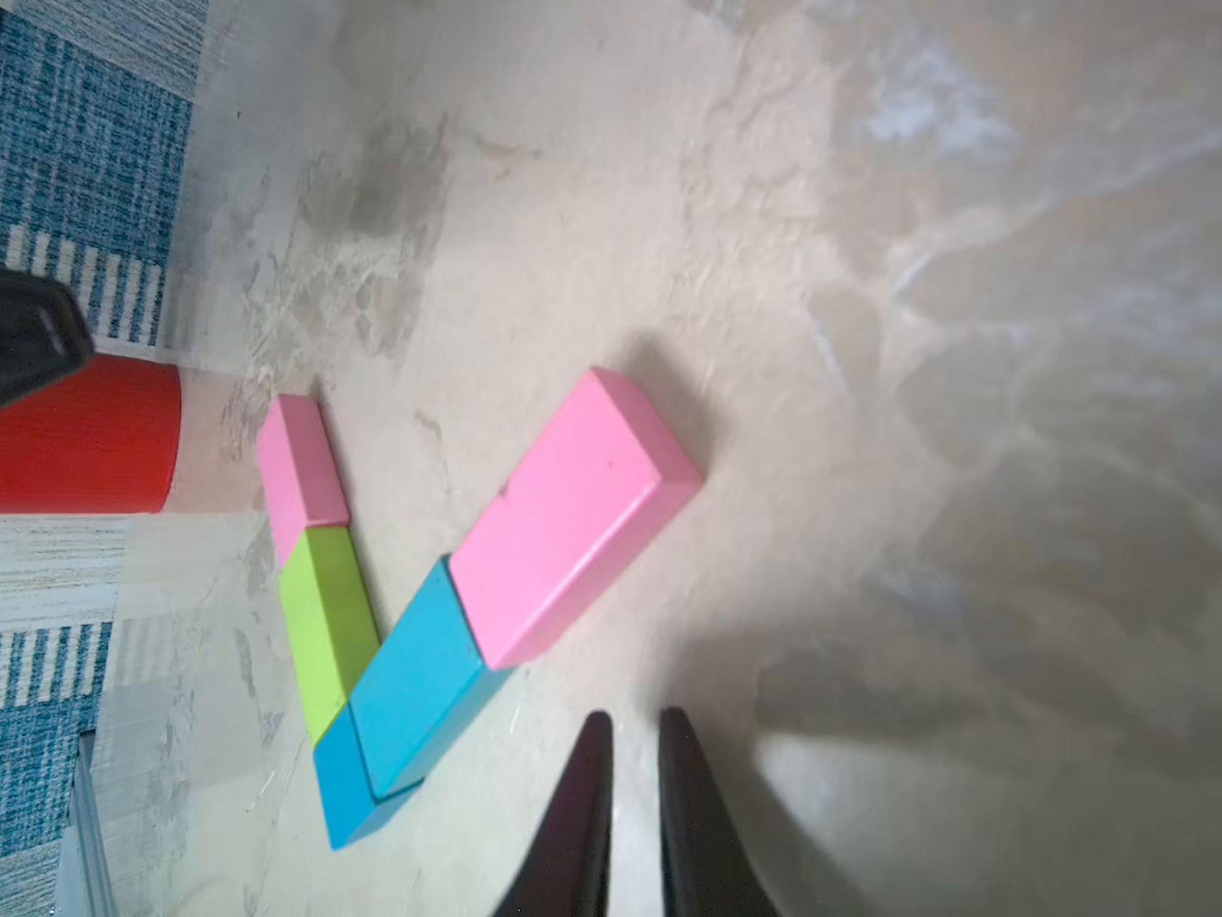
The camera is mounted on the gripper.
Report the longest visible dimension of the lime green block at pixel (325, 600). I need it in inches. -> 2.3 inches.
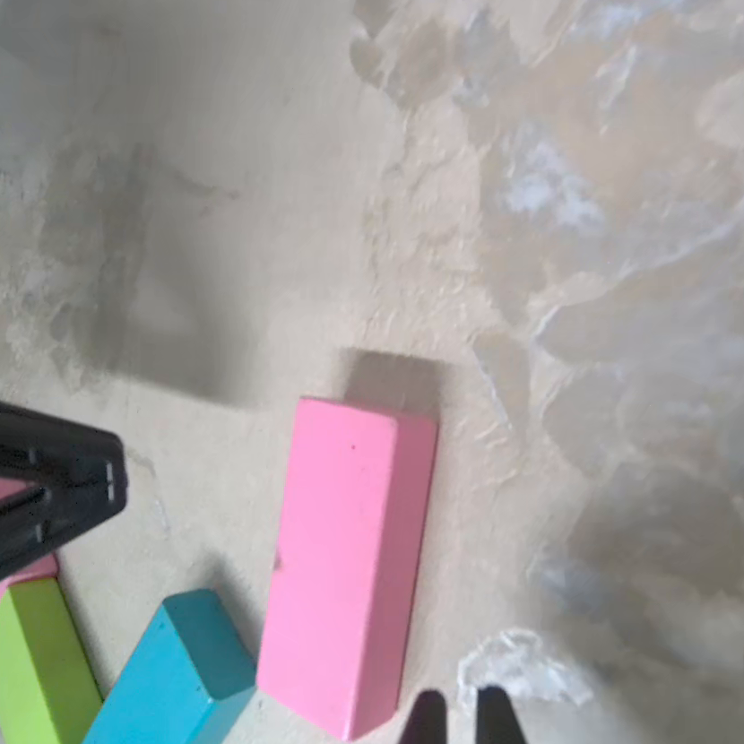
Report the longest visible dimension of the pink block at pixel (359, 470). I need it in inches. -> 2.4 inches.
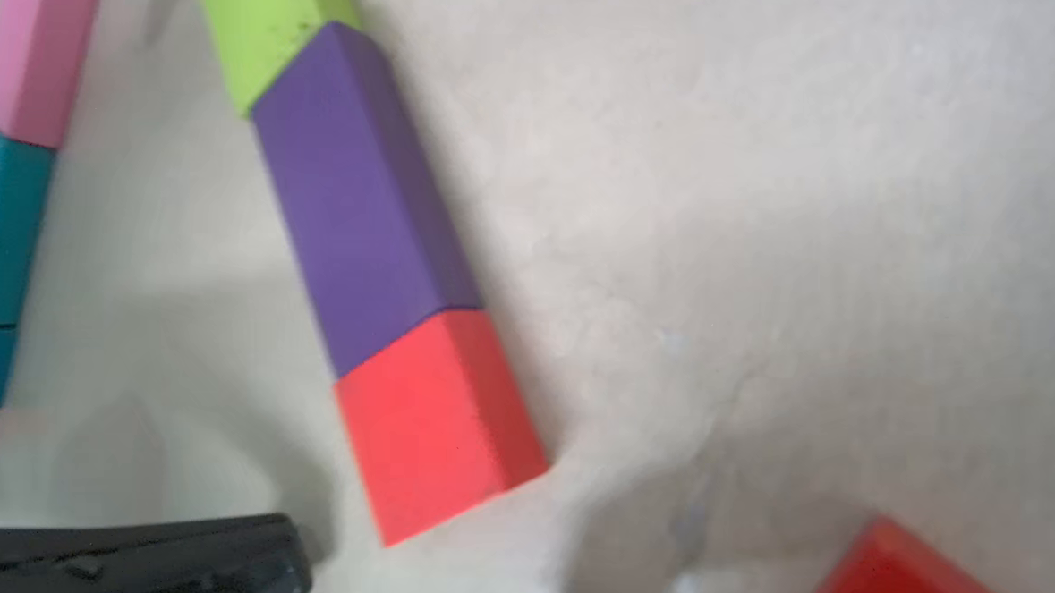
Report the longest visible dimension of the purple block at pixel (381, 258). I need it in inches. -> 2.2 inches.
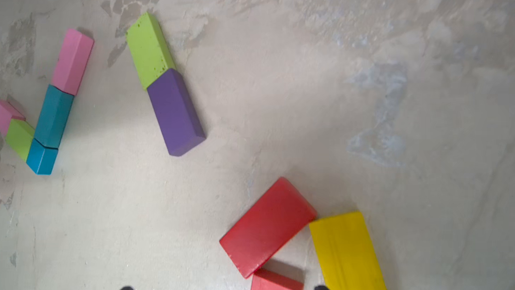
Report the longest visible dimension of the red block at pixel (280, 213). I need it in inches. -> 2.4 inches.
